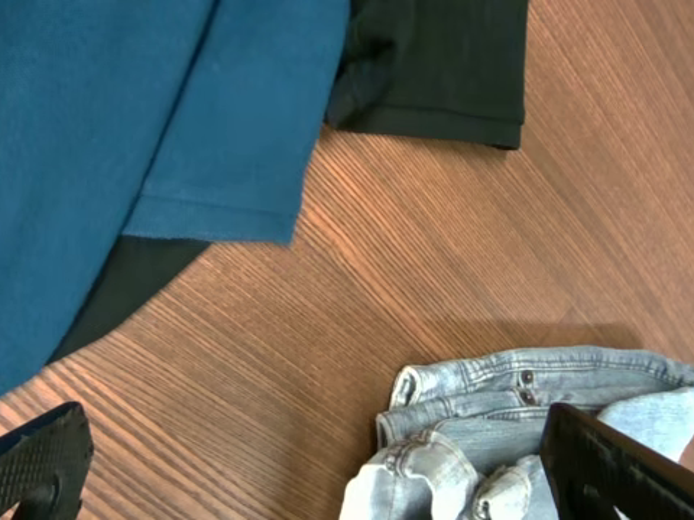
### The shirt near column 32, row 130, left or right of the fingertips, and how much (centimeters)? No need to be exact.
11 cm to the left.

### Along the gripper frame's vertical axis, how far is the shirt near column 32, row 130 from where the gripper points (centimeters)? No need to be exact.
4 cm up.

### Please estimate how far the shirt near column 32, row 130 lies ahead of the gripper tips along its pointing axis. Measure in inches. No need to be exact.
4 in.

